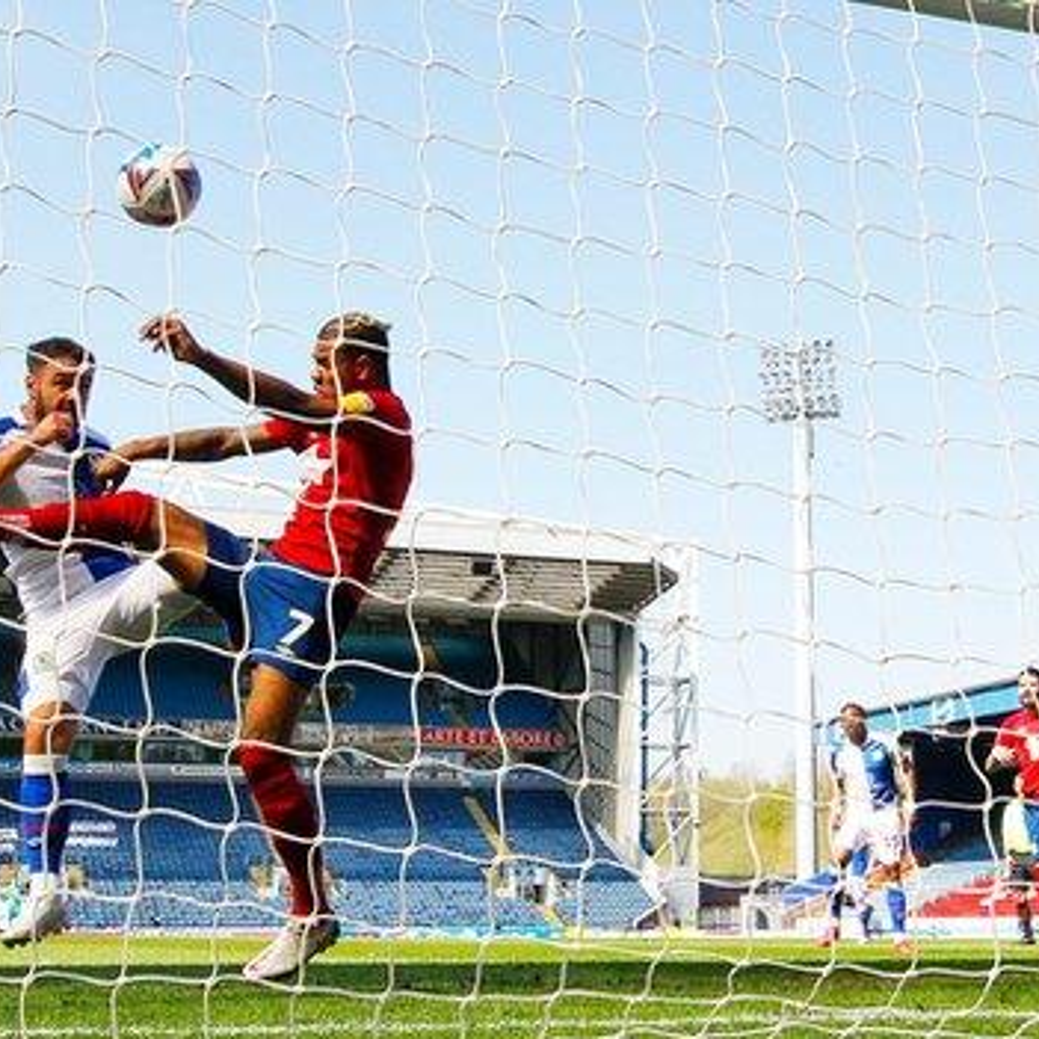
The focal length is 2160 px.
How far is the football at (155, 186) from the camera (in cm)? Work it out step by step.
Edge pixels: (117, 186), (202, 186)
Real size ≈ 17.9 cm
Size in pixels = 202 - 117 = 85 px
Depth = focal length * real size / size in pixels = 2160 * 17.9 / 85 = 454.9 cm
